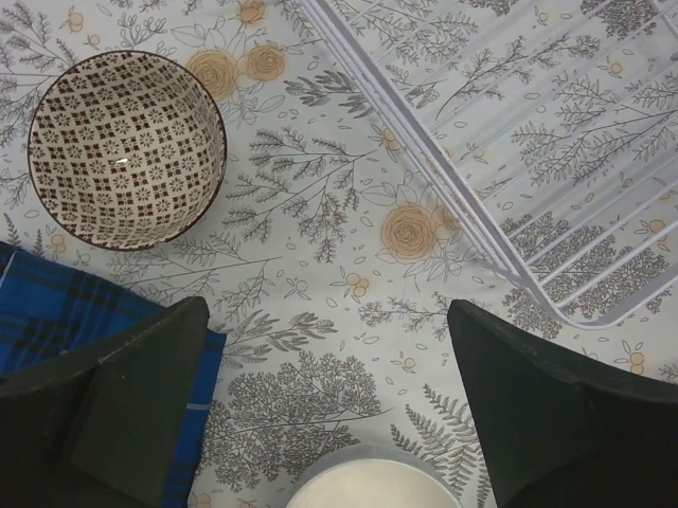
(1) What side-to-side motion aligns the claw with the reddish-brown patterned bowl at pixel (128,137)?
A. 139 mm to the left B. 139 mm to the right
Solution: A
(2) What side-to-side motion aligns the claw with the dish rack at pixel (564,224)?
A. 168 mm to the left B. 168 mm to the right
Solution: B
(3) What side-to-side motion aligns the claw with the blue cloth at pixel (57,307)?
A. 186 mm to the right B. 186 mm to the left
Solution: B
